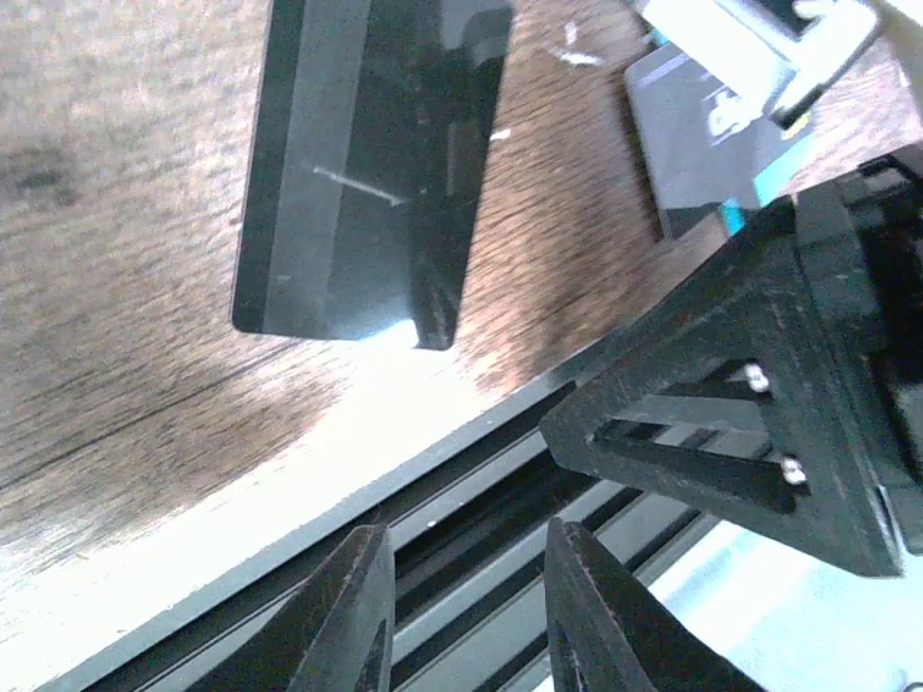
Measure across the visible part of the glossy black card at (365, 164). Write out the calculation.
Actual size ≈ 5.3 cm
Edges: (252, 149), (481, 180)
Size in pixels = √((481 − 252)² + (180 − 149)²) = 231 px
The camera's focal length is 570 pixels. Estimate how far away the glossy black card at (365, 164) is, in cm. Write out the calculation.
Distance from the camera = focal length × actual size / size in pixels = 570 × 5.3 / 231 = 13.1 cm
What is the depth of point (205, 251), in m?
0.110
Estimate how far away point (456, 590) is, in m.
0.161
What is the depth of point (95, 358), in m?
0.104
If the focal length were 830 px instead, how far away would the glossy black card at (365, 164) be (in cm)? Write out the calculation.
Distance from the camera = focal length × actual size / size in pixels = 830 × 5.3 / 231 = 19.0 cm
